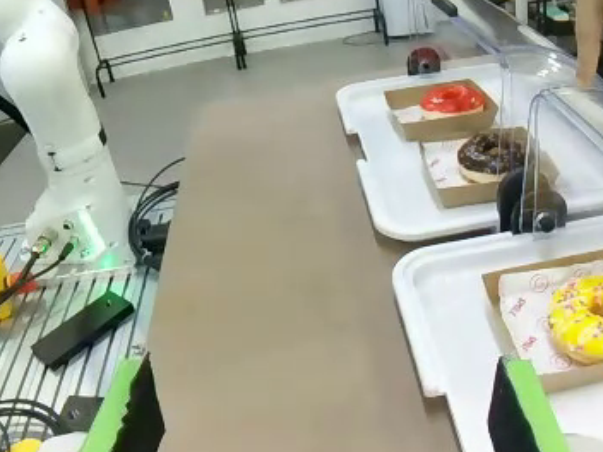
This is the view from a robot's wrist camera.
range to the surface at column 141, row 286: 92 centimeters
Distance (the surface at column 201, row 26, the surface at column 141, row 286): 379 centimeters
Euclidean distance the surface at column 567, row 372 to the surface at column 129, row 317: 62 centimeters
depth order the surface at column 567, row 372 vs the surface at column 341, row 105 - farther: The surface at column 341, row 105
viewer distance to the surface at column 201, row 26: 434 centimeters
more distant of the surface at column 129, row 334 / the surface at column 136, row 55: The surface at column 136, row 55
